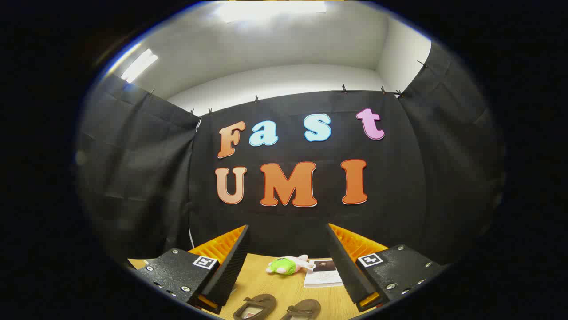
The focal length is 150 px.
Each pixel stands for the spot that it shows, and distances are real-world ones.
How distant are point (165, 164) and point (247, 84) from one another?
6.082ft

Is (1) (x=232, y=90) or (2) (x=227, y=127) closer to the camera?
(2) (x=227, y=127)

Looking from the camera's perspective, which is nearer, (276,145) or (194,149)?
(276,145)

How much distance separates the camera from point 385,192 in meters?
0.763

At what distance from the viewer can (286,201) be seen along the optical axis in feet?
2.910

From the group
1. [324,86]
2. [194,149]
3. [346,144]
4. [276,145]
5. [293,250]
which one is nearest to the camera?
[293,250]

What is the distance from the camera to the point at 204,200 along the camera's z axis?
1.033m

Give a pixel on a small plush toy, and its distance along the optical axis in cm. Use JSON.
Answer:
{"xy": [289, 265], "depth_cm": 47.6}

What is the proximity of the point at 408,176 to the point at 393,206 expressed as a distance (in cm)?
25.6

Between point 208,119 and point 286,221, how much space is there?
1.424 meters

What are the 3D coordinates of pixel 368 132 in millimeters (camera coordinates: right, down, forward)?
(572, -273, 912)

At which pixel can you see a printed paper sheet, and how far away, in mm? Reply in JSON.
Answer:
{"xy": [323, 272], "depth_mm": 461}

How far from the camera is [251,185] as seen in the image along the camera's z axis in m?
0.981

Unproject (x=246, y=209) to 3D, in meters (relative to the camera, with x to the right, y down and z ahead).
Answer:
(-0.294, 0.341, 0.933)

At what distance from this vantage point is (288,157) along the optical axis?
99.1 centimetres

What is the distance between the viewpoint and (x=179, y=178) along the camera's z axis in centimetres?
102.6

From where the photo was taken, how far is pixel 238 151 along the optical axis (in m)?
1.113

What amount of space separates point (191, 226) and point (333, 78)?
274.9 centimetres

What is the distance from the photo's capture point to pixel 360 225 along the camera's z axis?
0.739 meters
